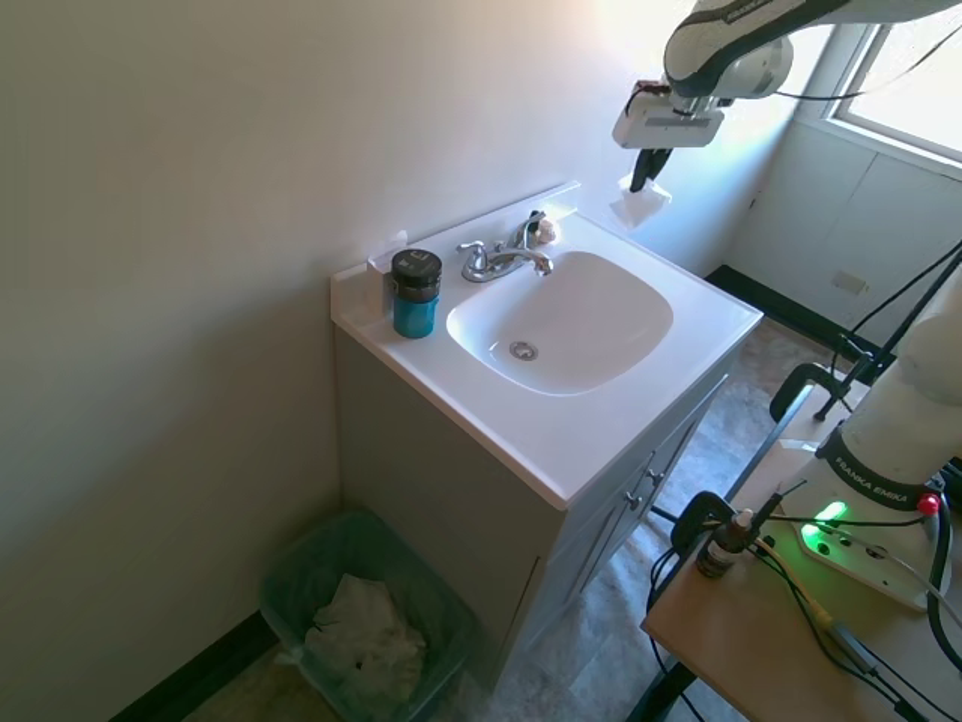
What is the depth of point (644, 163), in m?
0.990
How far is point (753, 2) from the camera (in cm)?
66.2
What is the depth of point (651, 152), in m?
0.970
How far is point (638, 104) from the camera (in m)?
0.883
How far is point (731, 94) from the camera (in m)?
0.780
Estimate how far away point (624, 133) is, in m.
0.905
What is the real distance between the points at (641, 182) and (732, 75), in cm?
27.8
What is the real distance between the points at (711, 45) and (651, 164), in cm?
28.5
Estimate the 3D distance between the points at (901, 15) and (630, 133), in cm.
36.3
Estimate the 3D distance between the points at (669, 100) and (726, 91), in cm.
13.2
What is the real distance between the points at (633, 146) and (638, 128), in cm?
3.2
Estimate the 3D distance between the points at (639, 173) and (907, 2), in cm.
45.2
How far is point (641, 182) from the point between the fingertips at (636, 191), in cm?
3.0
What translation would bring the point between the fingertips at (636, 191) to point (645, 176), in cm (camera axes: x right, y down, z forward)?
0.6, -1.5, -3.6
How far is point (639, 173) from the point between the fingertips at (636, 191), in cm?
4.1
